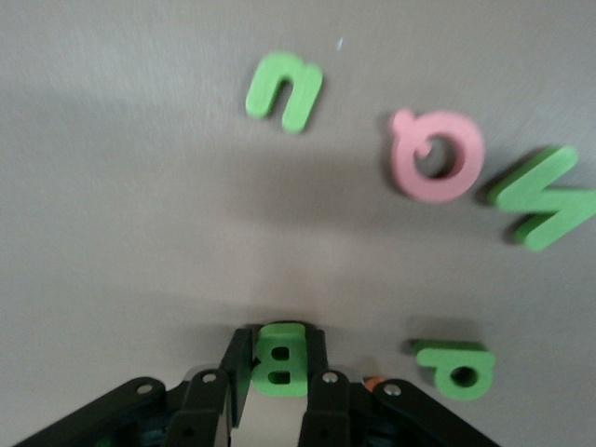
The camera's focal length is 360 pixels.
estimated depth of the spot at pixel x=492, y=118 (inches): 5.4
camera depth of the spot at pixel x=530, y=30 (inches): 5.1
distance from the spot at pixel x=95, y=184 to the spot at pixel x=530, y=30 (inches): 7.0
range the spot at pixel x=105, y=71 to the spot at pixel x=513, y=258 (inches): 7.1
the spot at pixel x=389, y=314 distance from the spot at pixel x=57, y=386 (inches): 6.3
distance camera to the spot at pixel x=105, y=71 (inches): 5.4
